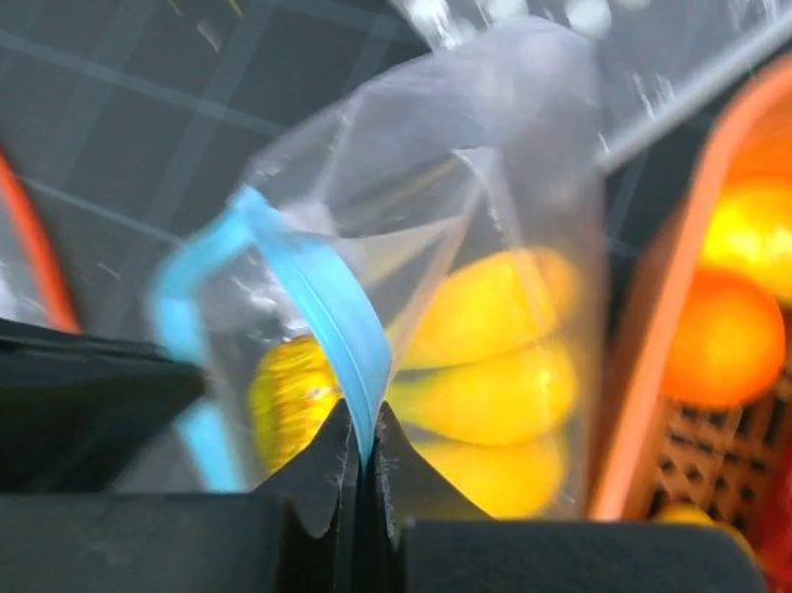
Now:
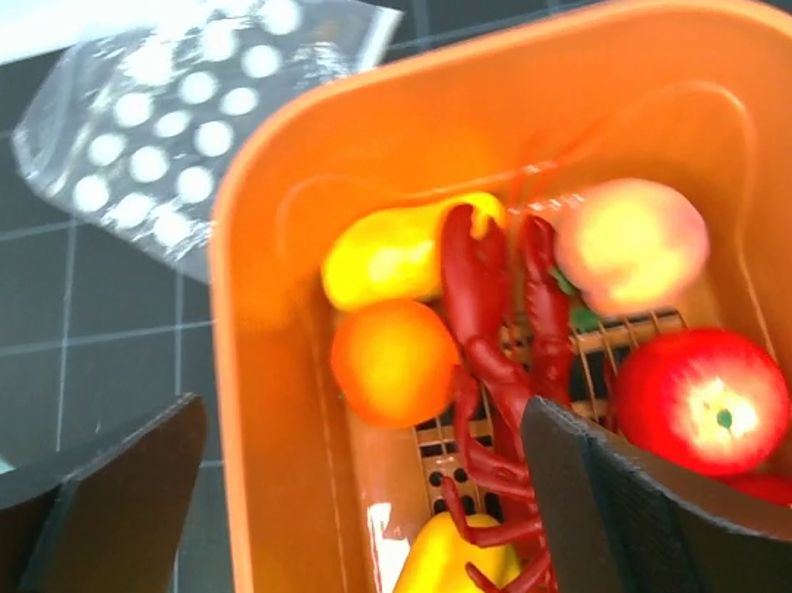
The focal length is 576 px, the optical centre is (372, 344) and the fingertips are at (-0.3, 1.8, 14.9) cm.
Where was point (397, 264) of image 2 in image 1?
[780, 250]
